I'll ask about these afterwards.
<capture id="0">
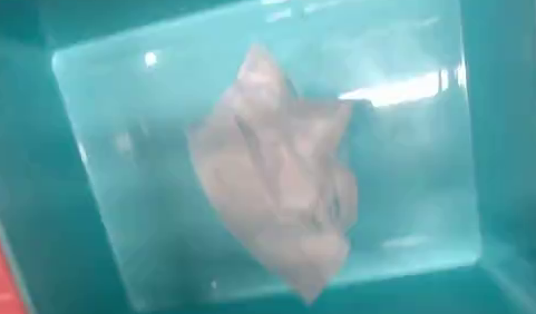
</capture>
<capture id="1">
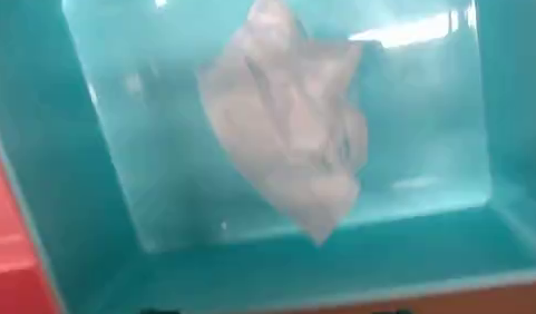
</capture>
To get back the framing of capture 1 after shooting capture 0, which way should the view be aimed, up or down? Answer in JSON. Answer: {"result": "down"}
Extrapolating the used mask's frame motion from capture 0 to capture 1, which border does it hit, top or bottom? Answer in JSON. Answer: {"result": "top"}
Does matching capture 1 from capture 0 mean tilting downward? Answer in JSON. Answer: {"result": "yes"}
